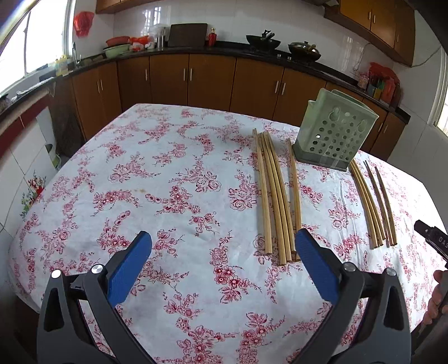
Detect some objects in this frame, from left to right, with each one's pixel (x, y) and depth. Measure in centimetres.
- red bottle: [212, 40]; 130.4 cm
- black wok: [264, 44]; 105.6 cm
- wooden chopstick: [267, 232]; 18.0 cm
- wooden chopstick: [280, 240]; 17.4 cm
- wooden chopstick: [292, 249]; 16.6 cm
- wooden chopstick: [297, 211]; 20.5 cm
- green plastic utensil holder: [335, 126]; 23.3 cm

